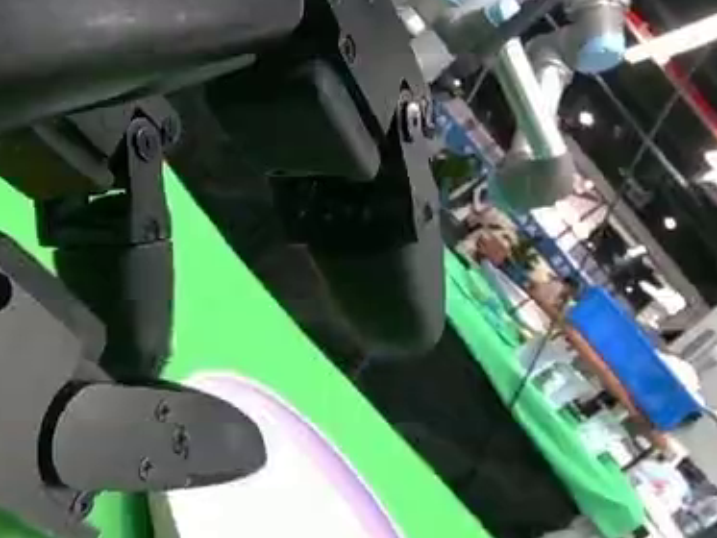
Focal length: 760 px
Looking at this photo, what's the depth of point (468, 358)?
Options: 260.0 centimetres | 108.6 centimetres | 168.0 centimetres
108.6 centimetres
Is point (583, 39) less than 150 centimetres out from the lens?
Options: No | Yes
No
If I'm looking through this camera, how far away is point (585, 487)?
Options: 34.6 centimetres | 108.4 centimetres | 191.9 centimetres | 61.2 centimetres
108.4 centimetres
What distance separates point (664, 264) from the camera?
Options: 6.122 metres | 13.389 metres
6.122 metres
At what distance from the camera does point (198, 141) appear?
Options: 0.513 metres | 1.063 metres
1.063 metres
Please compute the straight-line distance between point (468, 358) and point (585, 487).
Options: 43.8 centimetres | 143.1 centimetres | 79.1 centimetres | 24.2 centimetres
24.2 centimetres
